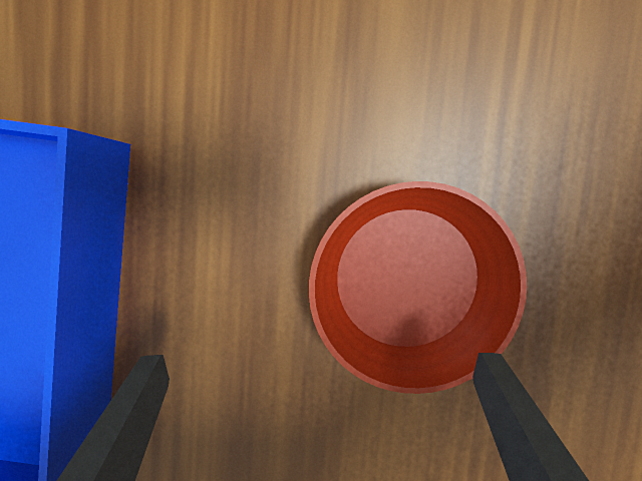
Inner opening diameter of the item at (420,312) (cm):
7.2 centimeters
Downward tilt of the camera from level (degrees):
83°
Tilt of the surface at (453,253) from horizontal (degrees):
0°
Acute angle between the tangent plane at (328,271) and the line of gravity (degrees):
26°
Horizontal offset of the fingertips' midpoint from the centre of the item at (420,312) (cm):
3.7 centimeters
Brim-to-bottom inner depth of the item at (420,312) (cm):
1.9 centimeters
